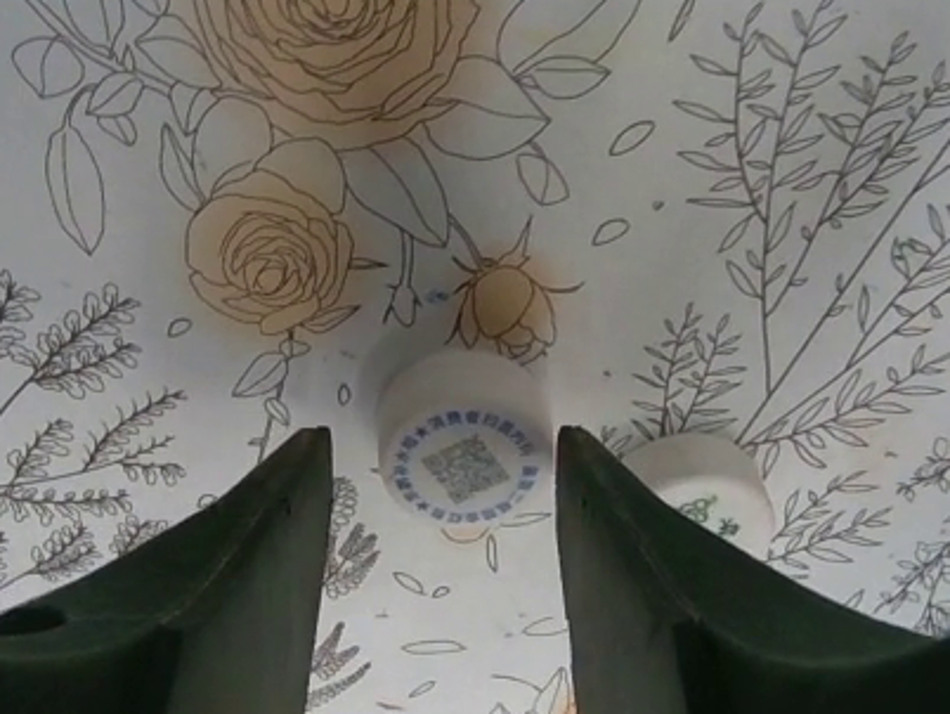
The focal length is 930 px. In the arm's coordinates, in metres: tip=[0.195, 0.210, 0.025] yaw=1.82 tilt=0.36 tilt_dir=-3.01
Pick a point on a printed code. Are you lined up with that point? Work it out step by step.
Printed code: at (466, 466)
Going straight down, the gripper lands at: (441, 443)
Offset right in the image ≈ 0.005 m
Offset up in the image ≈ -0.004 m
Image right, in the arm's axes = (cos(yaw), sin(yaw)) = (cos(1.82), sin(1.82)) = (-0.247, 0.969)
Image up, in the arm's axes = (-sin(yaw), cos(yaw)) = (-0.969, -0.247)
Move = offset right × image right + offset up × image up = 0.005 × (-0.247, 0.969) + (-0.004) × (-0.969, -0.247) = (0.003, 0.006) m
Goal = tip + move = (0.195, 0.210) + (0.003, 0.006) = (0.198, 0.216) m
Distance to move = √(0.003² + 0.006²) = 0.007 m
Lined up (within 0.02 m)? 0.007 < 0.02, so yes
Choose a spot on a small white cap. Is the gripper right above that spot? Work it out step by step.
Small white cap: at (462, 419)
Going straight down, the gripper lands at: (441, 443)
Offset right in the image ≈ 0.003 m
Offset up in the image ≈ 0.005 m
Image right, in the arm's axes = (cos(yaw), sin(yaw)) = (cos(1.82), sin(1.82)) = (-0.247, 0.969)
Image up, in the arm's axes = (-sin(yaw), cos(yaw)) = (-0.969, -0.247)
Move = offset right × image right + offset up × image up = 0.003 × (-0.247, 0.969) + 0.005 × (-0.969, -0.247) = (-0.006, 0.002) m
Goal = tip + move = (0.195, 0.210) + (-0.006, 0.002) = (0.189, 0.212) m
Distance to move = √((-0.006)² + 0.002²) = 0.006 m
Lined up (within 0.02 m)? 0.006 < 0.02, so yes
